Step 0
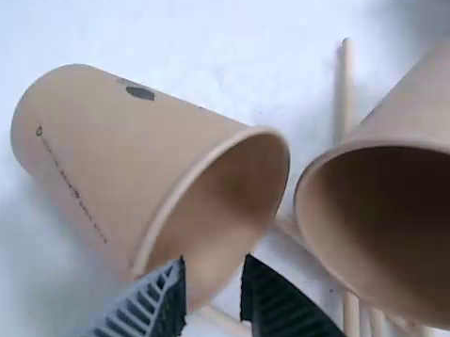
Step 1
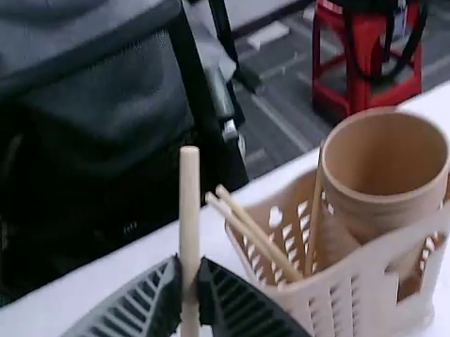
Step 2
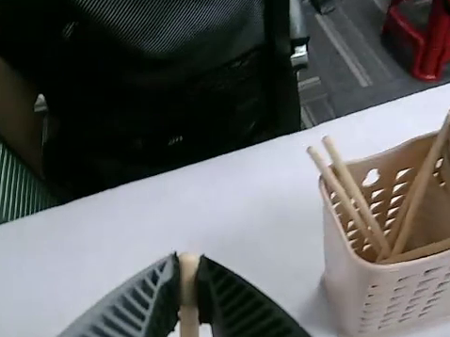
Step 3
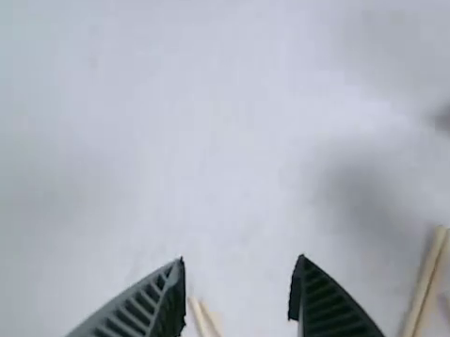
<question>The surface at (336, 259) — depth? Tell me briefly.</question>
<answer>About 29.1 centimeters.</answer>
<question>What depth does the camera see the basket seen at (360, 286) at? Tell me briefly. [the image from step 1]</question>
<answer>Depth: 27.3 centimeters.</answer>
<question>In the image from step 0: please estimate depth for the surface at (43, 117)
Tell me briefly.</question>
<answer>Close to 13.5 centimeters.</answer>
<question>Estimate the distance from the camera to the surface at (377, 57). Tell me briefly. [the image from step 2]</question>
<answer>Roughly 163.8 centimeters.</answer>
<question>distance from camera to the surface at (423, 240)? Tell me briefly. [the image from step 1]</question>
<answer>Close to 27.2 centimeters.</answer>
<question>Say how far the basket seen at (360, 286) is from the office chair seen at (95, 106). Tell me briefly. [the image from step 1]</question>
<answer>48.4 centimeters</answer>
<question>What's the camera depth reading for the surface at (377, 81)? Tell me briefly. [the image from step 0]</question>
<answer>The surface at (377, 81) sits about 19.3 centimeters away.</answer>
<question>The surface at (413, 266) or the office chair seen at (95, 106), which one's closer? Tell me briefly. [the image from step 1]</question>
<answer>The surface at (413, 266).</answer>
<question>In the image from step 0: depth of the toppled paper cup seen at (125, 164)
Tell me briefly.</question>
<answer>The depth is 11.1 centimeters.</answer>
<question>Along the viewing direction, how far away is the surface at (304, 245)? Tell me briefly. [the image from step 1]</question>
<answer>33.2 centimeters from the camera.</answer>
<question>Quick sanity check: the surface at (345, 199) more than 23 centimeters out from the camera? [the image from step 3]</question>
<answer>yes</answer>
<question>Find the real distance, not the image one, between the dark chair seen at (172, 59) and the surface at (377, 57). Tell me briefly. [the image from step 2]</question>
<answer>Just about 124.3 centimeters.</answer>
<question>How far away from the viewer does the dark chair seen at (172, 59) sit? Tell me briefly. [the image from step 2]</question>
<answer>It's 59.8 centimeters away.</answer>
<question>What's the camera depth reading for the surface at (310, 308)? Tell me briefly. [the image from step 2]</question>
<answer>That's 36.4 centimeters.</answer>
